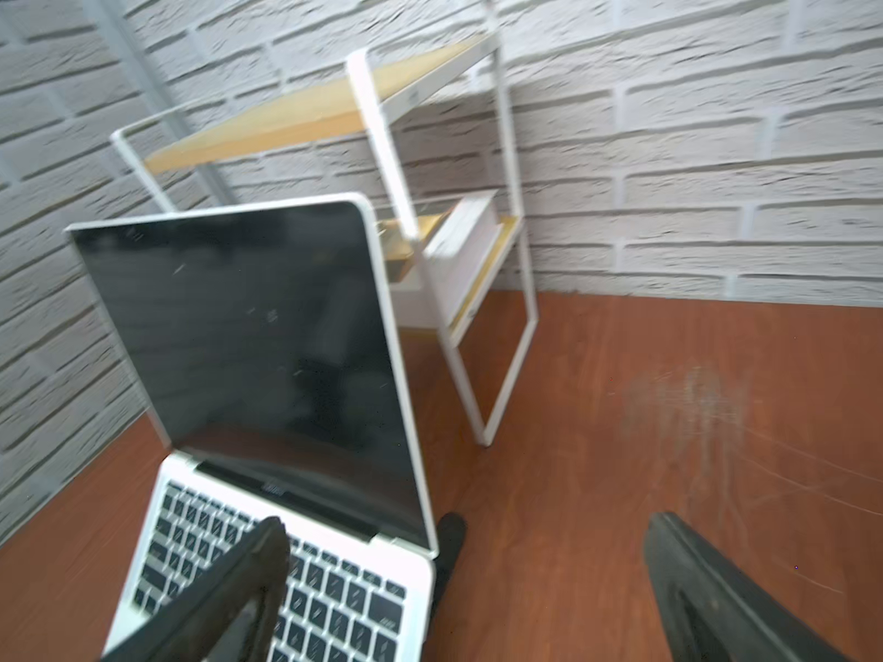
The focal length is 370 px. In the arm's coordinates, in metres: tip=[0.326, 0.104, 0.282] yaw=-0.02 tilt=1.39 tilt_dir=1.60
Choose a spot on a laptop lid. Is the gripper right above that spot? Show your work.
Laptop lid: at (244, 295)
Where the gripper would land: below the image
Offset right in the image: about -0.140 m
Offset up in the image: about 0.139 m
Image right, in the arm's axes = (cos(yaw), sin(yaw)) = (cos(-0.02), sin(-0.02)) = (1.000, -0.020)
Image up, in the arm's axes = (-sin(yaw), cos(yaw)) = (0.020, 1.000)
Move = offset right * image right + offset up * image up = -0.140 * (1.000, -0.020) + 0.139 * (0.020, 1.000) = (-0.137, 0.142) m
New position = tip + move = (0.326, 0.104) + (-0.137, 0.142) = (0.189, 0.246) m
Length of the move = sqrt((-0.137)^2 + 0.142^2) = 0.197 m
Lined up (within 0.02 m)? 0.197 >= 0.02, so no
